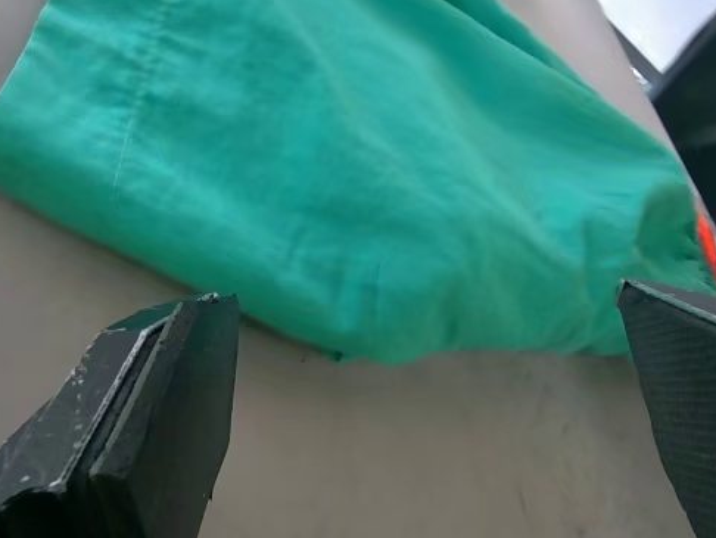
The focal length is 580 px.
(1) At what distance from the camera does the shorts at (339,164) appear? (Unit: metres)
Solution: Approx. 0.157 metres.
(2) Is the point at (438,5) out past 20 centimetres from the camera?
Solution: Yes.
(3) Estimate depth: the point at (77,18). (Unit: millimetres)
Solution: Approx. 149 millimetres.
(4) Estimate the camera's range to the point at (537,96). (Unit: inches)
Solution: Approx. 10.8 inches.
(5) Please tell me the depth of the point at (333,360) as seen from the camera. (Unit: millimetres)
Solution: Approx. 158 millimetres.
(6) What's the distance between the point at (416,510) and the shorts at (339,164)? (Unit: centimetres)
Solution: Approx. 9.6 centimetres.
